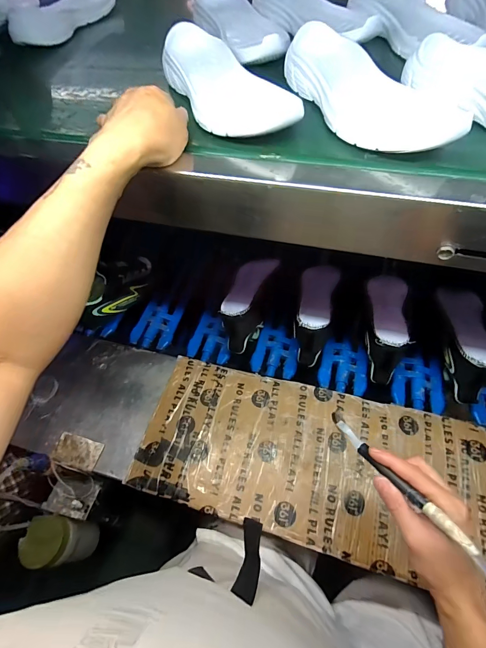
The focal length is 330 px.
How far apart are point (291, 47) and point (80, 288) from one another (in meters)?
0.41

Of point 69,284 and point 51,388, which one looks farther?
point 51,388

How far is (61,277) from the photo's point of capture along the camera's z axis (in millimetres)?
300

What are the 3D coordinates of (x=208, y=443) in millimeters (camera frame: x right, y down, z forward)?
(-60, 204, 562)

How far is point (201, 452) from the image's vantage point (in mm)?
555

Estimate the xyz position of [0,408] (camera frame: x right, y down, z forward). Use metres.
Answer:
(-0.192, 0.067, 0.260)

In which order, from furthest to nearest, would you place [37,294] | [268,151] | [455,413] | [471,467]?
[455,413] > [471,467] > [268,151] > [37,294]

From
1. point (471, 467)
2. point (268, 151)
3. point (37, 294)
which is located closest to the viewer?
point (37, 294)

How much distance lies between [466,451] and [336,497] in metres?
0.23

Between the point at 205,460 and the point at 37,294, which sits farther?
the point at 205,460

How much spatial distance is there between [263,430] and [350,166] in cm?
42.2

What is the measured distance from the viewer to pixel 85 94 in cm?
48.0

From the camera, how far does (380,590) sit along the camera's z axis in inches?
23.03

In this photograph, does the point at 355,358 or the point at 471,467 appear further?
the point at 355,358

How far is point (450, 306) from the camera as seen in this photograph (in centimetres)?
65.9

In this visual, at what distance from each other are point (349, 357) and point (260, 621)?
447 millimetres

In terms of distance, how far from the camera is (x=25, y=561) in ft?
1.74

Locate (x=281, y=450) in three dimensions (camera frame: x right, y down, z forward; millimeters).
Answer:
(64, 212, 548)

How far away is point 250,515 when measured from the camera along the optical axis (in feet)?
1.64

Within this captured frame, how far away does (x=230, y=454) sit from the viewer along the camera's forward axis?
0.55 m

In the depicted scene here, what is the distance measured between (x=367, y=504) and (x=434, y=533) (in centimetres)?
18.9

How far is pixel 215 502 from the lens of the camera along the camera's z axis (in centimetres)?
51.4

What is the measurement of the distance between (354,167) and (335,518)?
18.86 inches
